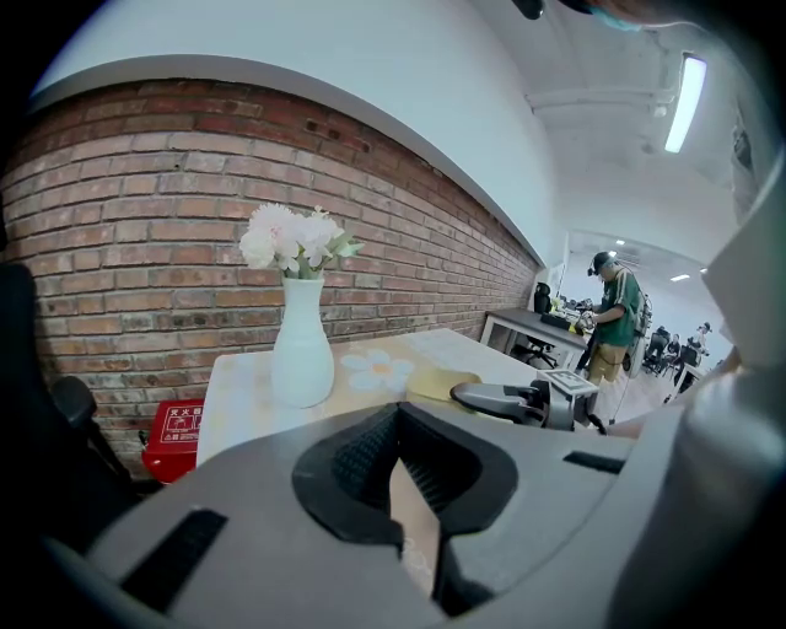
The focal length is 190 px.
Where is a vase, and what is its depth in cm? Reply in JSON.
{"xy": [301, 372], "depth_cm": 25.3}
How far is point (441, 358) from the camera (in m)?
0.530
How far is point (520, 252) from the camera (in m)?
1.690
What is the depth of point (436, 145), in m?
0.523
